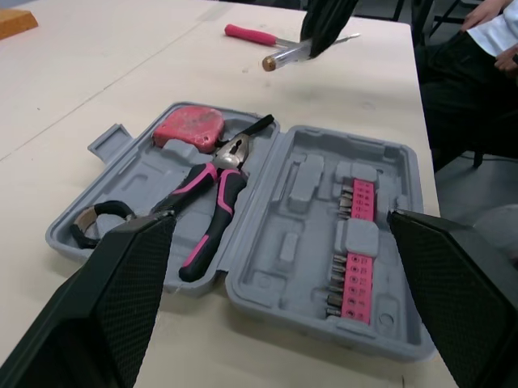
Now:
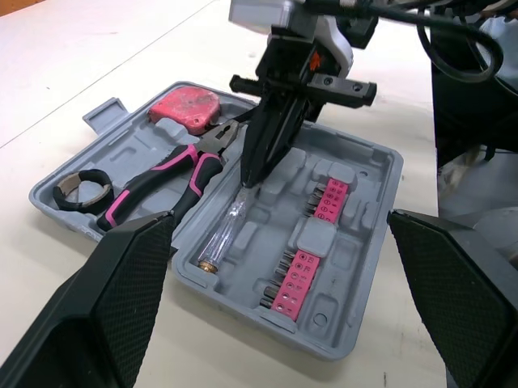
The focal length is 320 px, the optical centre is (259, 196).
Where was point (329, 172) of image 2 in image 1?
[352, 173]
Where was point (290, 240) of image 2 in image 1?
[335, 245]
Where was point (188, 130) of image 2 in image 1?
[199, 149]
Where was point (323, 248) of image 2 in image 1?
[372, 247]
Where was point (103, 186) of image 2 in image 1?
[124, 217]
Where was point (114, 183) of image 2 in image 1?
[136, 212]
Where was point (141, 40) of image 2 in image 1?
[119, 66]
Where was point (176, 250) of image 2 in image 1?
[227, 272]
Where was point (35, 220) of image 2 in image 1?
[52, 264]
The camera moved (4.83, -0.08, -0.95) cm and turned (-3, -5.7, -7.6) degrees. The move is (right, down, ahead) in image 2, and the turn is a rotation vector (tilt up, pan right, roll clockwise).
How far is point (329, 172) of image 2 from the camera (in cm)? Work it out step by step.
Match in image 1: (352, 173)
Lens distortion: small
With the camera's turn undone = (352, 173) rotated by (3, 5.7, 7.6) degrees = (392, 170)
Shift in x = 392 - 329 = 63 px
Pixels from centre = 392 - 259 = 133 px
Depth = (focal length × move right - pixels from centre × move ahead) / shift = (320 × 4.83 - 133 × (-0.95)) / 63 = (1545.6 - (-126.35)) / 63 = 1671.95 / 63 = 26.5 cm
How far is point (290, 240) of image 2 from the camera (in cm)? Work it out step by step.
Match in image 1: (335, 245)
Lens distortion: small
With the camera's turn undone = (335, 245) rotated by (3, 5.7, 7.6) degrees = (362, 241)
Shift in x = 362 - 290 = 72 px
Pixels from centre = 362 - 259 = 103 px
Depth = (focal length × move right - pixels from centre × move ahead) / shift = (320 × 4.83 - 103 × (-0.95)) / 72 = (1545.6 - (-97.85)) / 72 = 1643.45 / 72 = 22.8 cm
